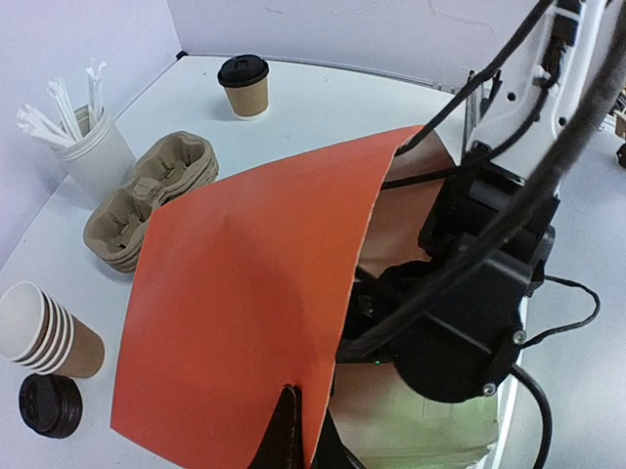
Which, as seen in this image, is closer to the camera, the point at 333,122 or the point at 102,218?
the point at 102,218

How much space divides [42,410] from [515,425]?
1.855 ft

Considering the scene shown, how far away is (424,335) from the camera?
0.12 metres

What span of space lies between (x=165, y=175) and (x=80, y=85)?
0.36m

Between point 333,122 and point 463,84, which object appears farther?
point 463,84

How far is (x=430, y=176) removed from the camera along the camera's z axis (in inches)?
8.26

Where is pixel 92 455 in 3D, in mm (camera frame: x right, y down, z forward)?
(-263, 283, 289)

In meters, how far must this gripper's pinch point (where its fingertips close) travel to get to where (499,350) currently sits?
0.09

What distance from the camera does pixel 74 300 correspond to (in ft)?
1.34

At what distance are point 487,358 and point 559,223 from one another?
1.414ft

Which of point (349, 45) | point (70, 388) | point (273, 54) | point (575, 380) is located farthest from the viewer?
point (273, 54)

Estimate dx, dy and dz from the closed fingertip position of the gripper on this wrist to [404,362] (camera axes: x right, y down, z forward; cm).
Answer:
(4.1, 0.1, 2.9)

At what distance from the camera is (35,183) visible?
20.26 inches

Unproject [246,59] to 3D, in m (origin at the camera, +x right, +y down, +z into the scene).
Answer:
(-0.097, -0.291, 0.514)

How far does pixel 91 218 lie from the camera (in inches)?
15.16

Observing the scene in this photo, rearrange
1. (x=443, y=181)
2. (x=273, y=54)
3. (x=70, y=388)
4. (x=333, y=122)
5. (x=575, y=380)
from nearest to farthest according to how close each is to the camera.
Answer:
(x=443, y=181)
(x=575, y=380)
(x=70, y=388)
(x=333, y=122)
(x=273, y=54)

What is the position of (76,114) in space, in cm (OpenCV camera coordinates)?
(-35.8, -18.1, 42.1)

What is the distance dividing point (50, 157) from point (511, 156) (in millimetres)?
746

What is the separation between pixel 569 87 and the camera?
13.6cm

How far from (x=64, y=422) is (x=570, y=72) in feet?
1.89

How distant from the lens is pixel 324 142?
531 millimetres

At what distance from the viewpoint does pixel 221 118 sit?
592 mm

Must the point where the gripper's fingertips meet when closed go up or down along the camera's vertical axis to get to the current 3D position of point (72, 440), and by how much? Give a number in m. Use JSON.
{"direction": "down", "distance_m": 0.221}

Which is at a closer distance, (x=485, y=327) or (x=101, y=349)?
(x=485, y=327)

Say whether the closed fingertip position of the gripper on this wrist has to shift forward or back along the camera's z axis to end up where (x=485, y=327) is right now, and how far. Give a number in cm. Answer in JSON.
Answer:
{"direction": "forward", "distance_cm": 3.0}

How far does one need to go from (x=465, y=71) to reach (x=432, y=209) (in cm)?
56.0

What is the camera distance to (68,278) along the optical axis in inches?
16.96
